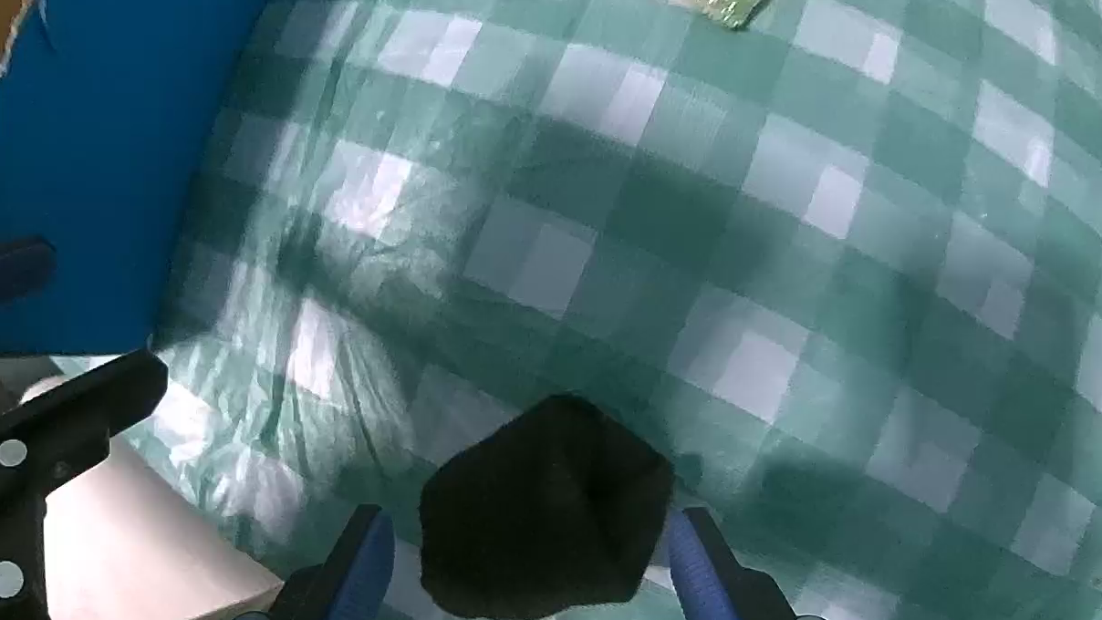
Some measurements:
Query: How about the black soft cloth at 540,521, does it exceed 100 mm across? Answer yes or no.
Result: No
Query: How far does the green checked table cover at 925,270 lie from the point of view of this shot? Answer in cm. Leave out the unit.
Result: 13.9
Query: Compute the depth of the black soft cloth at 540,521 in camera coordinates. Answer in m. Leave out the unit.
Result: 0.130
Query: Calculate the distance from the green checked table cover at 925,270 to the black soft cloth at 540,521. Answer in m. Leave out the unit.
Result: 0.136
